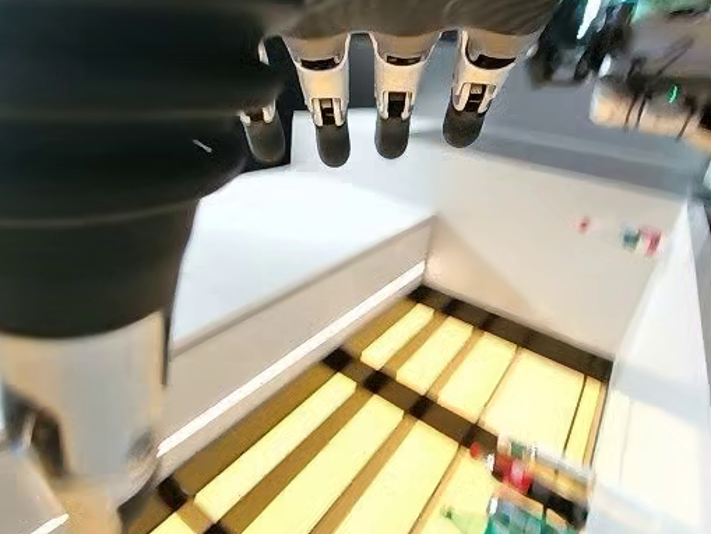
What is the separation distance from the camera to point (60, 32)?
47 millimetres

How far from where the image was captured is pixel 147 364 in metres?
0.070

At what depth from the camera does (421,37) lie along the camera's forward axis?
0.336ft

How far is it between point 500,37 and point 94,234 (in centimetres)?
9.4

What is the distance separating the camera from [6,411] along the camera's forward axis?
0.216ft

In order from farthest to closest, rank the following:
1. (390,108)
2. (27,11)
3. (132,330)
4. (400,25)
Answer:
(390,108), (400,25), (132,330), (27,11)

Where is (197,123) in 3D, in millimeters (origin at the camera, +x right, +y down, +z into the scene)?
(-23, -20, 62)

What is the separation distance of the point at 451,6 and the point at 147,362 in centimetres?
8.6

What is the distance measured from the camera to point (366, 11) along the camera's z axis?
0.086m

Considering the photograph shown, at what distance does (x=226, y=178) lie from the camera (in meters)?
0.068

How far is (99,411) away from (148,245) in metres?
0.029

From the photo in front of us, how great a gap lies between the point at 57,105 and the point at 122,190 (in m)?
0.011

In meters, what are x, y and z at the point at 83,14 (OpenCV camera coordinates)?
(-0.030, -0.028, 0.047)

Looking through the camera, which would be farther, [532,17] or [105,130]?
[532,17]

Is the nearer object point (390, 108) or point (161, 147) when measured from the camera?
point (161, 147)

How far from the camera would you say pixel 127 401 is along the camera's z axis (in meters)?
0.070

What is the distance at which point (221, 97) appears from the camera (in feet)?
0.204

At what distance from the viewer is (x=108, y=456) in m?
0.071

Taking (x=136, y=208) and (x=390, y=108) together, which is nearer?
(x=136, y=208)

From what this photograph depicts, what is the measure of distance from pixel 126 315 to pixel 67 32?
3.6cm

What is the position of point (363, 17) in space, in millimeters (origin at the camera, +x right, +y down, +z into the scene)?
(2, -50, 89)

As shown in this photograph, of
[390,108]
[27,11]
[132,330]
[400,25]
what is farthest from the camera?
[390,108]

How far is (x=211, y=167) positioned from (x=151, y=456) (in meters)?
0.055
